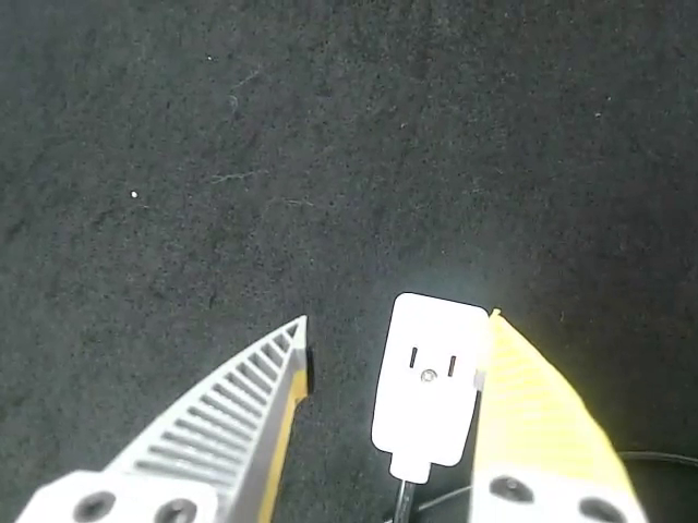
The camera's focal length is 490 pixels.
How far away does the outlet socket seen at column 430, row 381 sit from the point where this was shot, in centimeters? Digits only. 13.8
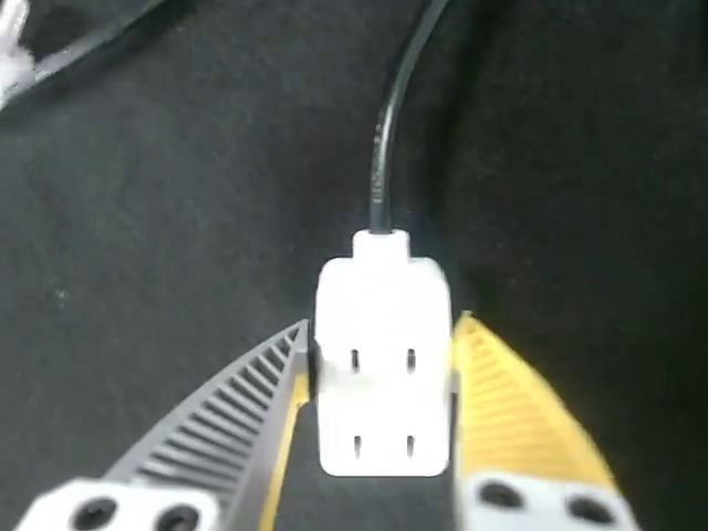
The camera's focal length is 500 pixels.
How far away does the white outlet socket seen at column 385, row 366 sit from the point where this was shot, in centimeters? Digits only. 10.6
